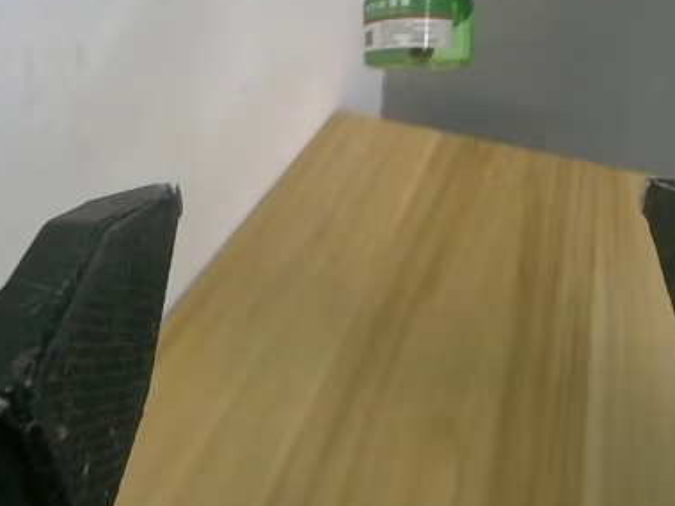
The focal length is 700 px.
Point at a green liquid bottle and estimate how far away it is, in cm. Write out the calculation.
Position in the image: (418, 6)
Edges: (365, 14), (471, 14)
Size in pixels = 471 - 365 = 106 px
Real size ~ 3.7 cm
Distance from the camera = focal length * real size / size in pixels = 700 * 3.7 / 106 = 24.4 cm
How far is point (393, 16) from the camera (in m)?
0.24
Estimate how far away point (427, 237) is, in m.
0.52
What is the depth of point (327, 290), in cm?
46.7
